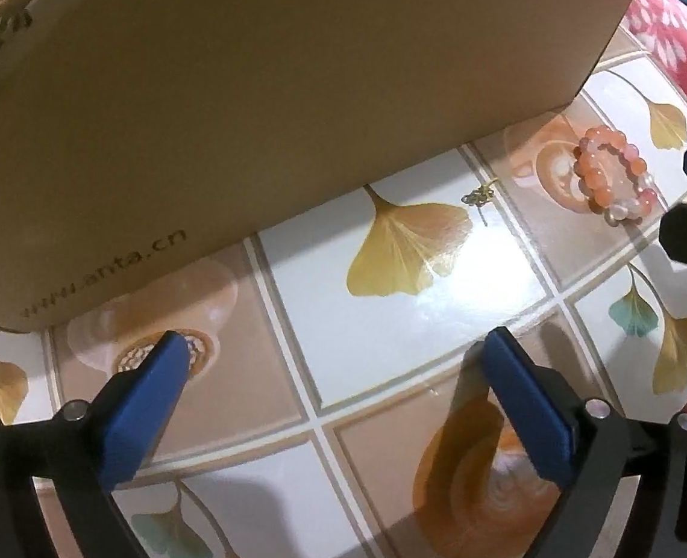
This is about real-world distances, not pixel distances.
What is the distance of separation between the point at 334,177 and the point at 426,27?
0.193 feet

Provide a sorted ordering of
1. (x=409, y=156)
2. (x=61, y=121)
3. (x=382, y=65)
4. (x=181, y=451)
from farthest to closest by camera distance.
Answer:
(x=409, y=156) → (x=181, y=451) → (x=382, y=65) → (x=61, y=121)

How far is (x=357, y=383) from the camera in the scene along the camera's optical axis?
0.374 ft

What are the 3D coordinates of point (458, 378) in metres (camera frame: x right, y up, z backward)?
(0.037, -0.033, -0.114)

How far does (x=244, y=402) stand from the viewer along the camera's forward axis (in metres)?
0.111

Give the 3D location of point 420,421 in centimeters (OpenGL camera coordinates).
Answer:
(2.4, -4.6, -11.0)

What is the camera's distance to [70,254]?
84mm

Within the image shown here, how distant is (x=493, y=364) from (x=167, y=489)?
114mm

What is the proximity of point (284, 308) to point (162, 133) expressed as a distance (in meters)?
0.070

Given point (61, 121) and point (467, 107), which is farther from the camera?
point (467, 107)

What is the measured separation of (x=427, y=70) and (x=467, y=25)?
0.018 meters

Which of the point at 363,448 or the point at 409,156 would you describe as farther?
the point at 409,156

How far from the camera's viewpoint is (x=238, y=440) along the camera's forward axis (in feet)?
0.352

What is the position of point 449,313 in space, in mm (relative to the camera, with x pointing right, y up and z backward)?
(35, -12, -121)

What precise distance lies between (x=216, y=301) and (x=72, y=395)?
7.2 centimetres

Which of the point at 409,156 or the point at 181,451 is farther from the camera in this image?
the point at 409,156

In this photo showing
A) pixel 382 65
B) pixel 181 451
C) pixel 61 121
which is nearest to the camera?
pixel 61 121

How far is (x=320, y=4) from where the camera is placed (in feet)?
0.181

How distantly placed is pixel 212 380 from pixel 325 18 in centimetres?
10.8

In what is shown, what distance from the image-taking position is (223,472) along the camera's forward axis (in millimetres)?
104

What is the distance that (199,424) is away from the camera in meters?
0.108

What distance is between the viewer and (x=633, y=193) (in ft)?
0.451

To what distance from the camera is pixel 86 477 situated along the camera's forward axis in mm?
49
